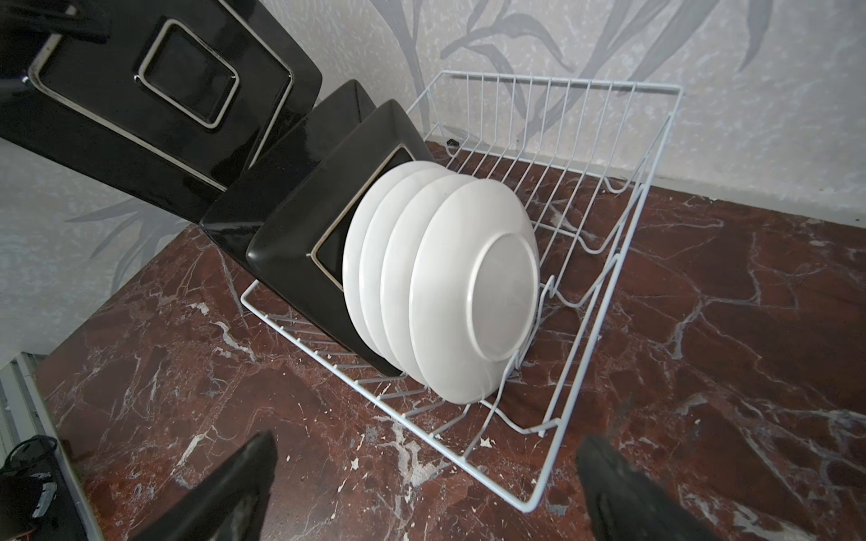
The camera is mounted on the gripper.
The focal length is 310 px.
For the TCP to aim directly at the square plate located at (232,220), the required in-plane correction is 15.9cm to the left and 0.7cm up.
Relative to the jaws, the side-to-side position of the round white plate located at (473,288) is 4.4cm to the right.
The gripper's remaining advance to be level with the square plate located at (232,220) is 19.3cm.
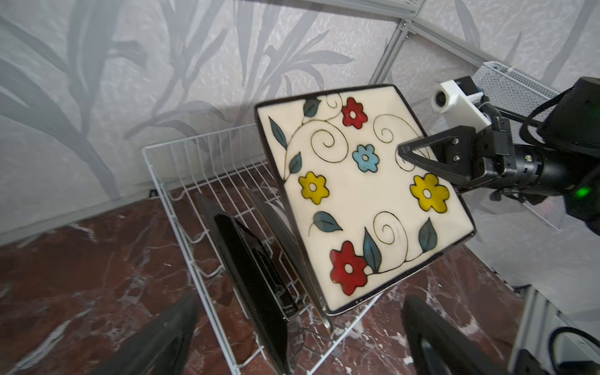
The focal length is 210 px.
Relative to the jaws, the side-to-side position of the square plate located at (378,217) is 8.6cm to the right.
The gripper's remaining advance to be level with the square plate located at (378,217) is 12.2cm.
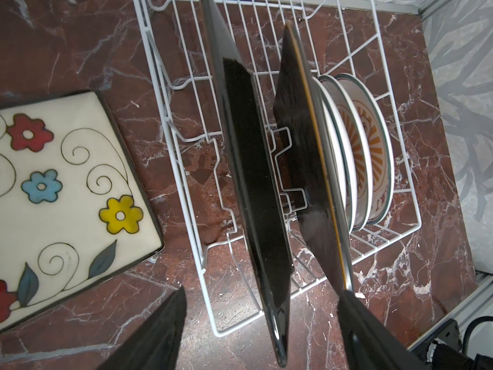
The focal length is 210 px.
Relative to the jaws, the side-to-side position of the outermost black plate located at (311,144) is 3.8cm to the right.
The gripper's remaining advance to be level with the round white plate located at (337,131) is 12.4cm.
